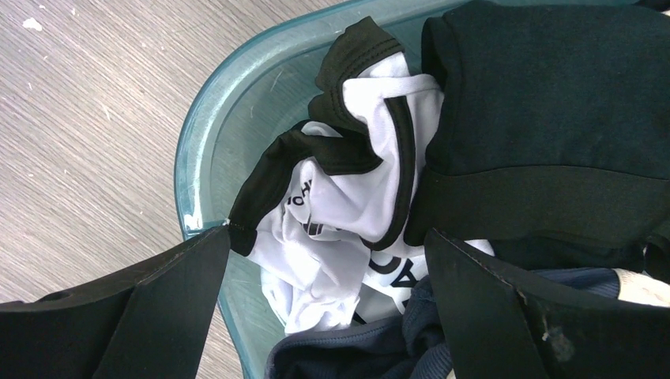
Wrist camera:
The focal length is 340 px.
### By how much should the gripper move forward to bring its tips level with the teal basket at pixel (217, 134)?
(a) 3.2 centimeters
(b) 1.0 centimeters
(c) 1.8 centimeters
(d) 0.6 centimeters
a

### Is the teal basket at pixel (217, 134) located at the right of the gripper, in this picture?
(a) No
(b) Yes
a

